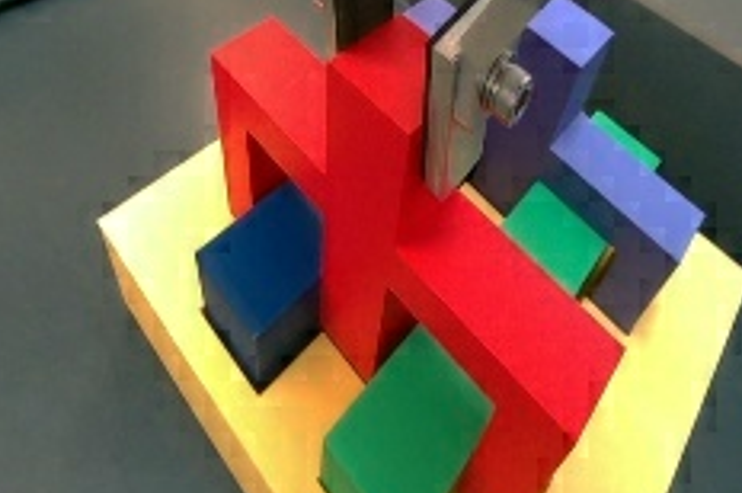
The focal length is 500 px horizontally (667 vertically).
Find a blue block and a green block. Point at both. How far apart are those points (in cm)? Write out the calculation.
Blue block: pixel (260, 276), depth ~ 18.6 cm
Green block: pixel (398, 456), depth ~ 16.0 cm
Difference in the image plane ~ 6.5 cm
Depth difference = 18.6 - 16.0 = 2.6 cm
Total distance = sqrt(difference in the image plane**2 + depth difference**2) = sqrt(6.5**2 + 2.6**2) = 7.0 cm
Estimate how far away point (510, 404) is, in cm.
13.7
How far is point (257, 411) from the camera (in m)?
0.189
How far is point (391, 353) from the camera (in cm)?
19.6
